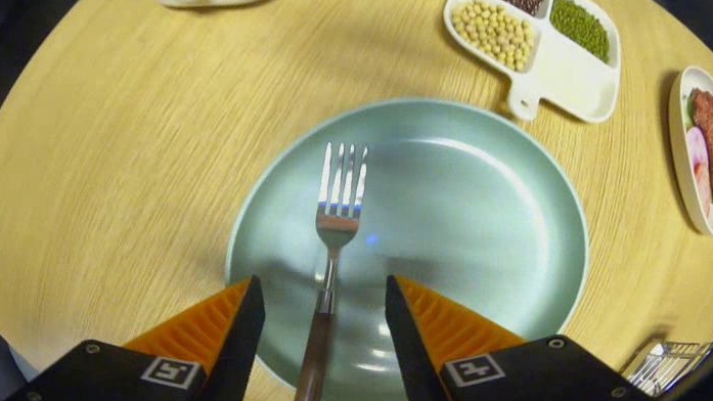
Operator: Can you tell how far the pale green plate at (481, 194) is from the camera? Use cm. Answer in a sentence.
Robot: I'd say 20.0 cm.
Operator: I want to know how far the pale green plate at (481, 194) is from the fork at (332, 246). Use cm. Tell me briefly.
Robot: About 9.7 cm apart.
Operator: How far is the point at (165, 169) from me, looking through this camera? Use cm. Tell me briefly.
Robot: About 20.0 cm from the camera.
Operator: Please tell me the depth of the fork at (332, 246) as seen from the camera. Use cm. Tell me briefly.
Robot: 18.9 cm or so.
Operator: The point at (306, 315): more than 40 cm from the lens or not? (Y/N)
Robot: N.
